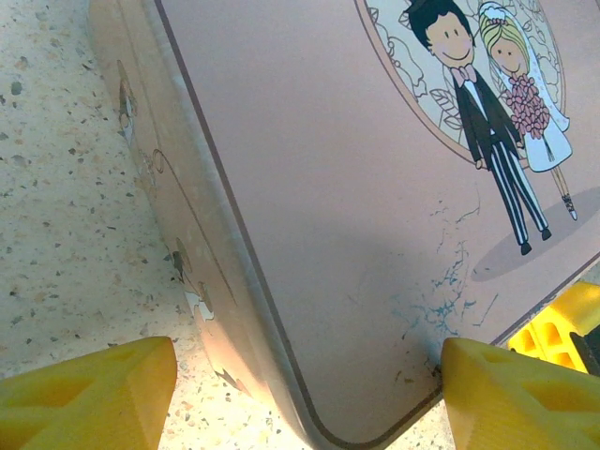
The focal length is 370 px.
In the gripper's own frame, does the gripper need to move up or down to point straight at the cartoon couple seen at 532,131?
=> up
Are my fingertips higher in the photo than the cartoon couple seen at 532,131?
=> no
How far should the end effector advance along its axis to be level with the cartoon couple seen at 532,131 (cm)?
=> 7.4
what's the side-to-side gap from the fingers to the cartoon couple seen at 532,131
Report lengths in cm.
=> right 8.7
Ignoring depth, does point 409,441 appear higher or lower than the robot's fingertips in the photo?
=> lower
